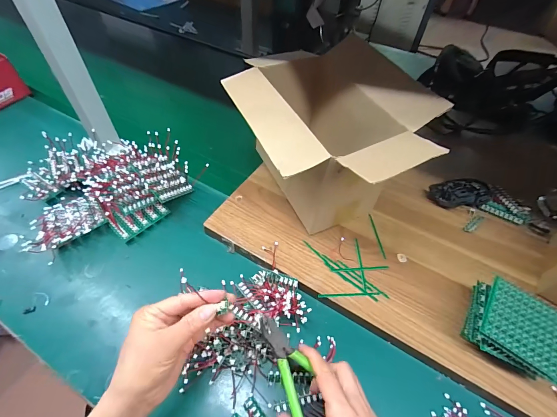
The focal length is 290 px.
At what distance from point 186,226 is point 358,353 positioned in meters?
0.334

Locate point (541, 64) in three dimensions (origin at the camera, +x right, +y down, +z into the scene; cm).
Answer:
(68.6, -37.7, 76.5)

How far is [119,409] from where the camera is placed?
10.18 inches

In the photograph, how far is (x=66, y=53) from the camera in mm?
470

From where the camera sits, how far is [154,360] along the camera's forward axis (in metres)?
0.265

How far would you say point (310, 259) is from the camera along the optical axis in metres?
0.447

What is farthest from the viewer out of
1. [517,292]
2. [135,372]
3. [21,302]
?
[21,302]

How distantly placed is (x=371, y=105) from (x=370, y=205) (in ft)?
0.529

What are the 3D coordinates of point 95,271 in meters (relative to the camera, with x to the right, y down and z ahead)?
(-0.281, 0.097, 0.452)

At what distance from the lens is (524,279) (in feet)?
1.420

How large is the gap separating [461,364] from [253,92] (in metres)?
0.453

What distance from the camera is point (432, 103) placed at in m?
0.392

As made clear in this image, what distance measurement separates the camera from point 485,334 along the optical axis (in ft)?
1.086

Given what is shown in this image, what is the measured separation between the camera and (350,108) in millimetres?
460

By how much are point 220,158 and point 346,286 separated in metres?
2.209

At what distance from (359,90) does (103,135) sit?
1.578 ft

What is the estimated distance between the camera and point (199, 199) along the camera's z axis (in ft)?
1.792

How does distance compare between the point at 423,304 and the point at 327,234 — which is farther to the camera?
the point at 327,234

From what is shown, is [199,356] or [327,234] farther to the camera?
[327,234]

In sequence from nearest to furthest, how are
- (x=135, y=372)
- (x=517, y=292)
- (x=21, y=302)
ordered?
(x=135, y=372)
(x=517, y=292)
(x=21, y=302)

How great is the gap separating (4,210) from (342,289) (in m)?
0.593

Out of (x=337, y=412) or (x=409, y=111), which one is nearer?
(x=337, y=412)

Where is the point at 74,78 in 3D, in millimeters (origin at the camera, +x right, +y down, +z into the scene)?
(-344, -219, 495)
